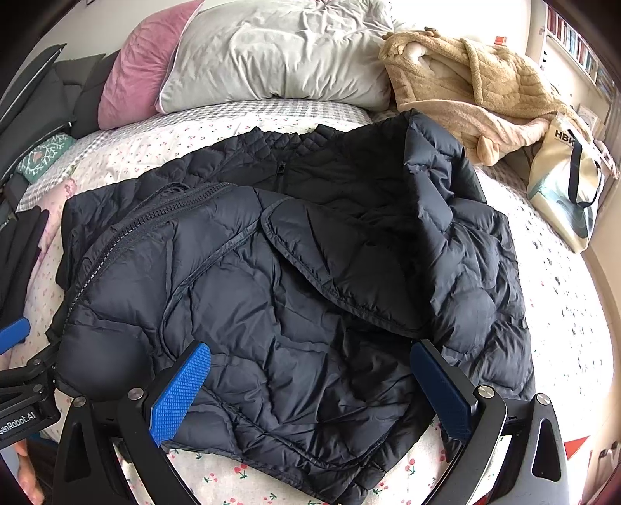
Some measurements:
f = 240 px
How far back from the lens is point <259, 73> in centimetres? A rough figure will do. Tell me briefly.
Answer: Maybe 58 centimetres.
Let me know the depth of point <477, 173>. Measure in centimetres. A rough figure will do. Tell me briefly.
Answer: 42 centimetres, roughly.
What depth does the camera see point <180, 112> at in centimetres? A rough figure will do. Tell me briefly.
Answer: Depth: 62 centimetres.
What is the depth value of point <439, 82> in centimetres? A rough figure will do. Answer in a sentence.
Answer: The depth is 49 centimetres.
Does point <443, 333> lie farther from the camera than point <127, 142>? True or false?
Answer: false
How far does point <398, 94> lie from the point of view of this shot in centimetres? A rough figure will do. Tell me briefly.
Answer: 58 centimetres from the camera.
